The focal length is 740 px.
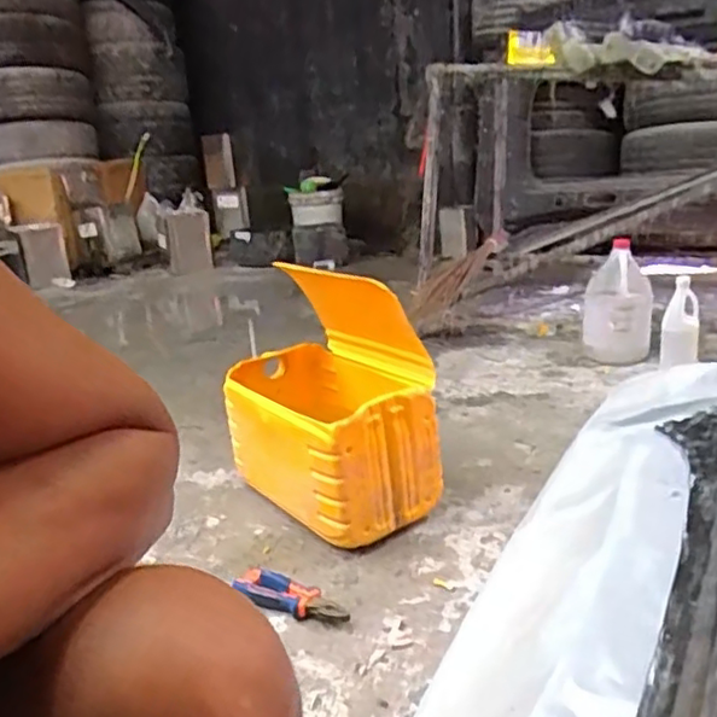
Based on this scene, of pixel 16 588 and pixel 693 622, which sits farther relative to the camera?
pixel 693 622

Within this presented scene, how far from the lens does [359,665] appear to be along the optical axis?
943 millimetres

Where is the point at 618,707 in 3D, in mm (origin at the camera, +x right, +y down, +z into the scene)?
(179, 240, 506)

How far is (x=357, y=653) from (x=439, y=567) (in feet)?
0.739

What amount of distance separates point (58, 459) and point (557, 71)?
1897mm

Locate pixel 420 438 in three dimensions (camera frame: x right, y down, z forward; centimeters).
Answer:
(10.1, 13.1, 120.4)

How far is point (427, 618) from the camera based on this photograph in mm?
1026

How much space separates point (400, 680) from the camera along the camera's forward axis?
91.7 centimetres

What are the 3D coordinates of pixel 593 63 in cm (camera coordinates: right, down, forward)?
(57.8, -72.6, 181.4)

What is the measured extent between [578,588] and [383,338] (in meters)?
0.699

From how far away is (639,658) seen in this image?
544 mm

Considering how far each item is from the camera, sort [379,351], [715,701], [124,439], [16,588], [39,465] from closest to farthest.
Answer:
[16,588] < [39,465] < [124,439] < [715,701] < [379,351]

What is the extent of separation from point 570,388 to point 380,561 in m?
0.843

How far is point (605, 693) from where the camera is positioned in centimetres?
51.6

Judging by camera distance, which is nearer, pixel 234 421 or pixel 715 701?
pixel 715 701

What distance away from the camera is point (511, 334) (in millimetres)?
2239

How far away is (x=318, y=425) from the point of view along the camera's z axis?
112.0 centimetres

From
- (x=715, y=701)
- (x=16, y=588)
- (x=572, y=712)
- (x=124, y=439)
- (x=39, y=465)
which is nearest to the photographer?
(x=16, y=588)

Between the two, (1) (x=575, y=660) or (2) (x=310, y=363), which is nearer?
(1) (x=575, y=660)

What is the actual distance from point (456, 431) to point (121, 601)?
1.418m

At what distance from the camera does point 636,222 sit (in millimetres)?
2032

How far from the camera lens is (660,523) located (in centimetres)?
71.4

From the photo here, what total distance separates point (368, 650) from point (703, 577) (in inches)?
19.23
